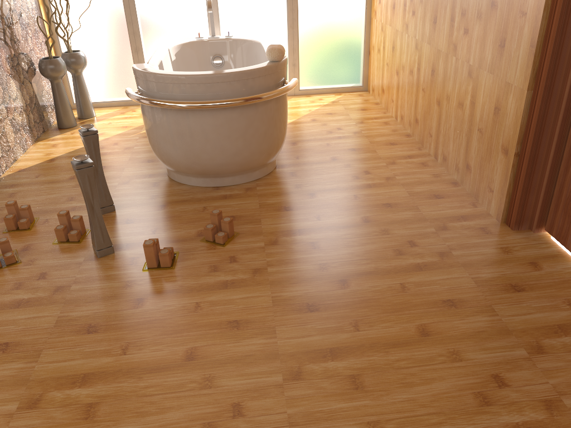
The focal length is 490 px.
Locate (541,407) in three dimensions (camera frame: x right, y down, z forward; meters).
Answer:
(0.76, 0.58, 1.48)

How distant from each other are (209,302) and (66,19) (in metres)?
3.35

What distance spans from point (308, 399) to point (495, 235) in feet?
4.32

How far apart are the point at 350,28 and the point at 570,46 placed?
2731mm

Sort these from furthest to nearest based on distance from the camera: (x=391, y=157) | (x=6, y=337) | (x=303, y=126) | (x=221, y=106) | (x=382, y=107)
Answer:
(x=382, y=107)
(x=303, y=126)
(x=391, y=157)
(x=221, y=106)
(x=6, y=337)

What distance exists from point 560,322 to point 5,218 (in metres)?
2.55

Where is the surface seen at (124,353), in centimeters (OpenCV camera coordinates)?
(-57, 49, 174)

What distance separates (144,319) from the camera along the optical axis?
1892 millimetres

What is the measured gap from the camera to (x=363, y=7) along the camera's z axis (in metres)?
4.38

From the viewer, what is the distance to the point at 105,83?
4449 mm

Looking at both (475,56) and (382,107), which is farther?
(382,107)

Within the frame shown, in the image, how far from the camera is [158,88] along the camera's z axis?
8.35ft

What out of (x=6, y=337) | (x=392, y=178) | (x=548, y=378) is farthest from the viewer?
(x=392, y=178)

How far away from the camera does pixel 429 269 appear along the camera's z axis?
212 centimetres

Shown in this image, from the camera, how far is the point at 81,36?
4.25m

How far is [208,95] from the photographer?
250cm

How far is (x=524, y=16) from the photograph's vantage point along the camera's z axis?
209cm

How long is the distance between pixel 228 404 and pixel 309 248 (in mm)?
926

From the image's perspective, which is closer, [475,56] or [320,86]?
[475,56]

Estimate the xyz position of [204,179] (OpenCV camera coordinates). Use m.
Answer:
(-0.47, -0.20, 2.90)

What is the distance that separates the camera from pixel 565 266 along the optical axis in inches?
83.0

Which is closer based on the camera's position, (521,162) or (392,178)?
(521,162)

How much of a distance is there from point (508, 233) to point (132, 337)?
5.74ft
